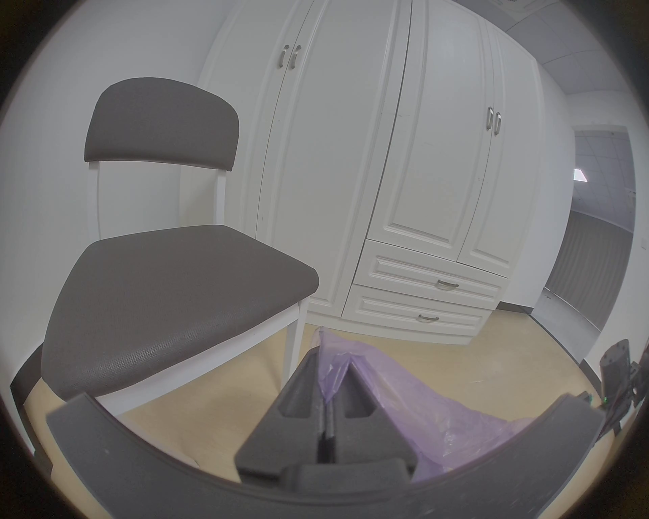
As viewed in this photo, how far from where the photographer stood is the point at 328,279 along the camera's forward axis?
67.9 cm

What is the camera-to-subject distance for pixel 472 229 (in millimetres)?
555

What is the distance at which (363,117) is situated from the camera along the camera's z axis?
18.17 inches

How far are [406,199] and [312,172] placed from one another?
1.089ft

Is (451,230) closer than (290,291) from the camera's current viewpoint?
No

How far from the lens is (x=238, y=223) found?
62.4 centimetres

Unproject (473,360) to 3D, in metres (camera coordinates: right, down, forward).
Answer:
(0.796, 0.532, 0.670)

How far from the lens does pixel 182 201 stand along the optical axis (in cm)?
60.8

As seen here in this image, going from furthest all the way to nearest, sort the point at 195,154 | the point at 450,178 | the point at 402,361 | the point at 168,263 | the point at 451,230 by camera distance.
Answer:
the point at 402,361 → the point at 451,230 → the point at 450,178 → the point at 195,154 → the point at 168,263

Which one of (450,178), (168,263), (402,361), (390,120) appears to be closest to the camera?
(168,263)

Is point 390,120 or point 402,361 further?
point 402,361

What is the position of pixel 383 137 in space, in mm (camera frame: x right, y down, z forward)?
(195, -402, 480)

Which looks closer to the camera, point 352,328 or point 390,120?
point 390,120

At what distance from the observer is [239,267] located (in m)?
0.251

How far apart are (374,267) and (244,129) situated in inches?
27.36

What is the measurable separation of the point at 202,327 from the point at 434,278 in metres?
0.749

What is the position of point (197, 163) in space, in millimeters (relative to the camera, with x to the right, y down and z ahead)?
(-319, -245, 345)

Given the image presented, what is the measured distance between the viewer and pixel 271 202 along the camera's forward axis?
58.8 centimetres

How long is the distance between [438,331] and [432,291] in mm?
262

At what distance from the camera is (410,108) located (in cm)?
43.0

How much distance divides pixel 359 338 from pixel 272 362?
0.408 m

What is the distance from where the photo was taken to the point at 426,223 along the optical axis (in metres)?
0.570

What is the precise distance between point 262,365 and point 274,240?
455 mm
